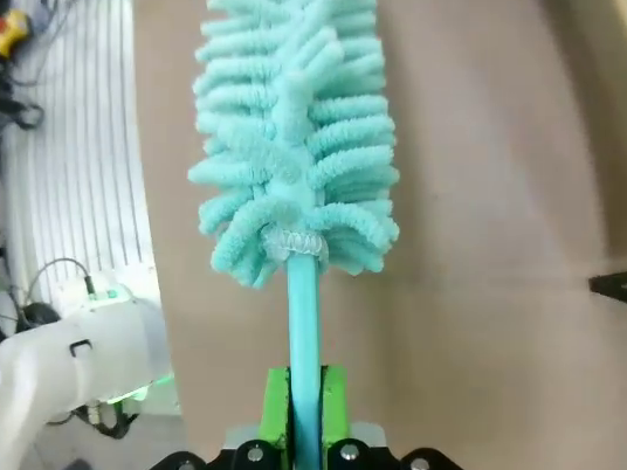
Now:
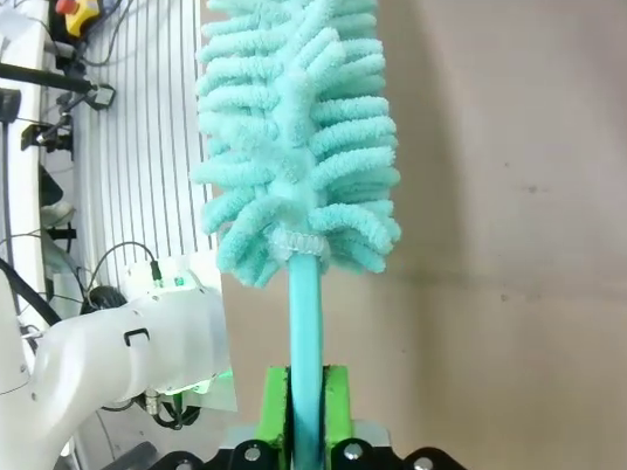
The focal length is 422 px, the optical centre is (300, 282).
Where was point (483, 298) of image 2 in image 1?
[393, 292]
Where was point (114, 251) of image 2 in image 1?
[47, 269]
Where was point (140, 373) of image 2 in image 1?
[86, 383]
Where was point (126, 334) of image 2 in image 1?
[71, 346]
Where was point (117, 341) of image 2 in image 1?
[64, 353]
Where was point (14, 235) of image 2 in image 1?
out of view
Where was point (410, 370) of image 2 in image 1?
[333, 358]
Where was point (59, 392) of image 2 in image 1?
[15, 404]
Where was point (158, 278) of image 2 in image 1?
[92, 292]
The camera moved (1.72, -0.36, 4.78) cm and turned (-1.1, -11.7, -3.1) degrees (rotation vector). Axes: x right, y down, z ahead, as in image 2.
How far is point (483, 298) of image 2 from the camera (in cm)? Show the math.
Same point in image 1: (393, 292)
Lens distortion: too large to triangulate
Estimated depth ≈ 29.5 cm
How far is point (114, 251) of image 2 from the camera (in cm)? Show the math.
Same point in image 1: (47, 269)
Lens distortion: too large to triangulate
Estimated depth ≈ 74.6 cm
